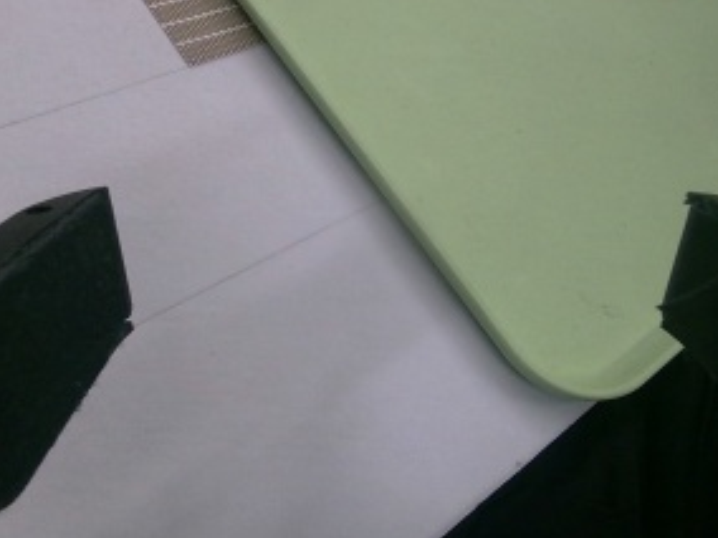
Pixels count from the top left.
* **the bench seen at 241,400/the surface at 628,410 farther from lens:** surface at 628,410
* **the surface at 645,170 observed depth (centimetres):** 25.0
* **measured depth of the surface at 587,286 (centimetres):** 21.5
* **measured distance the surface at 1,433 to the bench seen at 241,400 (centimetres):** 10.9
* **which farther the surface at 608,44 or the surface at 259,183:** surface at 608,44
